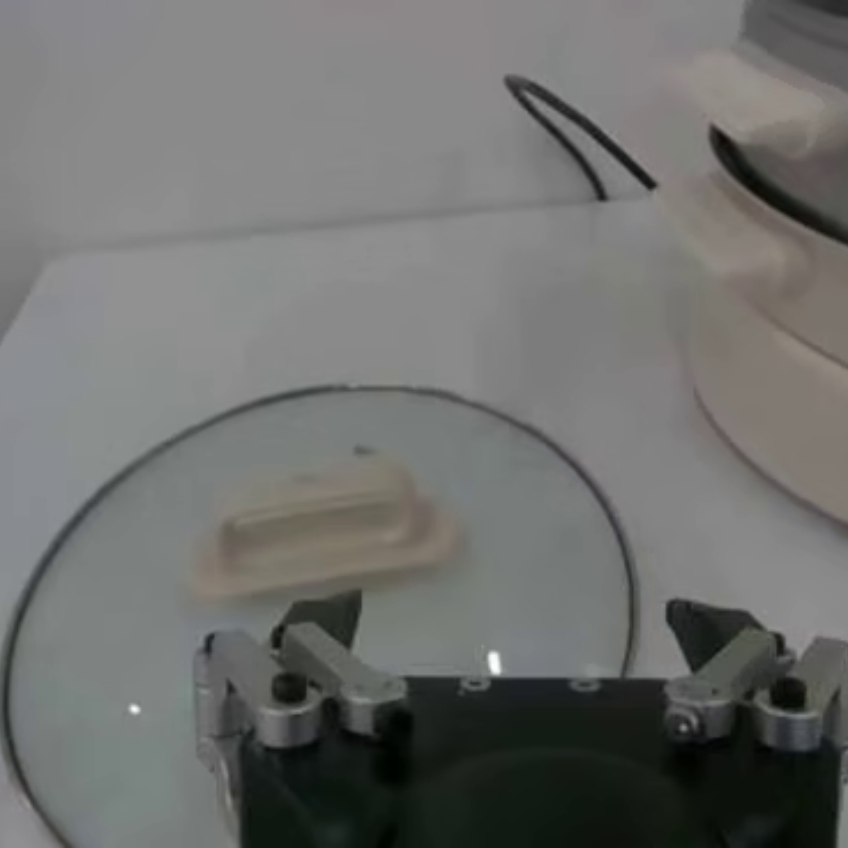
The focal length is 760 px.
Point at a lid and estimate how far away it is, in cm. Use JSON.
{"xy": [116, 616], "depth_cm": 34.7}
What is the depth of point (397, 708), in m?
0.15
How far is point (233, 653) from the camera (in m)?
0.17
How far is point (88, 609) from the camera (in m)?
0.35
